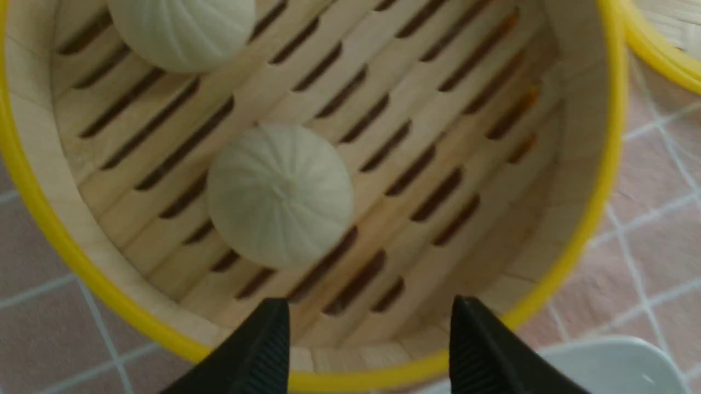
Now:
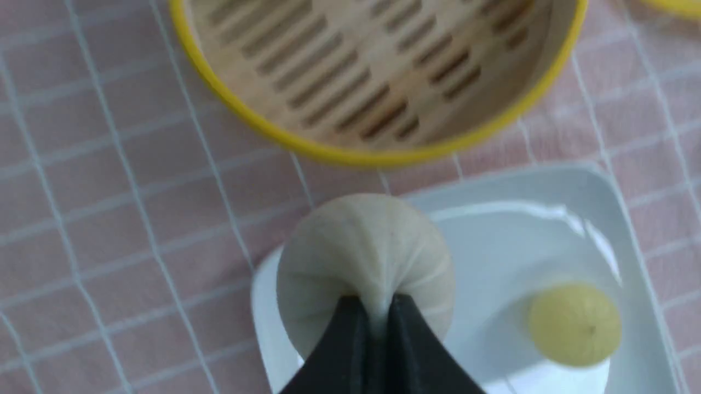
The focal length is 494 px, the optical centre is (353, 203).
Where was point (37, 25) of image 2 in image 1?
out of view
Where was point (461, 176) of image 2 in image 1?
hidden
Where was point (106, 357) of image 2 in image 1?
out of view
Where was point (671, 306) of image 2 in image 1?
out of view
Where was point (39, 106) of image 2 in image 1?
out of view
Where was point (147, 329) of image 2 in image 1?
out of view
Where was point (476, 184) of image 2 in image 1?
hidden
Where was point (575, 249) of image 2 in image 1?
out of view
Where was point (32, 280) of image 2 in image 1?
out of view
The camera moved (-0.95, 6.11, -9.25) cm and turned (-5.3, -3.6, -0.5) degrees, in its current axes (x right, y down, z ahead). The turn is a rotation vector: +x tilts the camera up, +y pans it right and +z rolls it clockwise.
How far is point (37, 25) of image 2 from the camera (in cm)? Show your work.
In image 1: out of view, so can't triangulate
Depth ≈ 30.2 cm
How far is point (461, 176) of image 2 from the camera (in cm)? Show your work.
In image 1: hidden, so can't triangulate
Depth ≈ 31.4 cm
